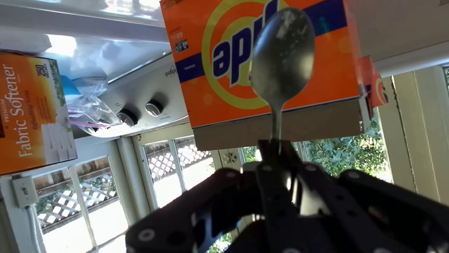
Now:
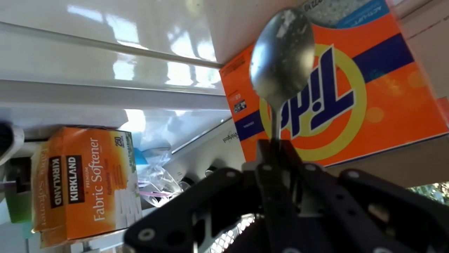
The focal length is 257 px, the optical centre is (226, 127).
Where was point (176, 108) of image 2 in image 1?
[112, 38]
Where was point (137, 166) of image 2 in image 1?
[67, 97]
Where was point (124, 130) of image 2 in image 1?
[47, 57]
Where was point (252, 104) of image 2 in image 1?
[193, 46]
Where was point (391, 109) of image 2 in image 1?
[320, 69]
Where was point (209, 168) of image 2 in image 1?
[150, 101]
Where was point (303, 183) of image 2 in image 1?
on the gripper
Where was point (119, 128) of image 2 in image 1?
[40, 54]
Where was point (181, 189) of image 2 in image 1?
[120, 120]
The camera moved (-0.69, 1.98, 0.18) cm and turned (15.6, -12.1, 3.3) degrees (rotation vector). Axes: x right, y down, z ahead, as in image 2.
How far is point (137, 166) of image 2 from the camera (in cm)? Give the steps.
Same point in image 1: (67, 97)
Lens distortion: small
With the camera's turn undone = (67, 97) rotated by (-15.6, 12.1, -3.3) degrees = (134, 174)
Shift in y = 174 - 166 = 8 px, too small to triangulate
Depth ≈ 68.9 cm
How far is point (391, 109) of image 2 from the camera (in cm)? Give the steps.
Same point in image 1: (320, 69)
Lens distortion: small
With the camera's turn undone = (320, 69) rotated by (-15.6, 12.1, -3.3) degrees = (382, 131)
Shift in y = 131 - 109 = 22 px
Pixels from centre = 131 - 127 = 4 px
Depth = (focal length · move down - pixels from centre · move ahead) / shift = (257 · 1.98 - 4 · 0.18) / 22 = (508.86 - 0.72) / 22 = 508.14 / 22 = 23.1 cm
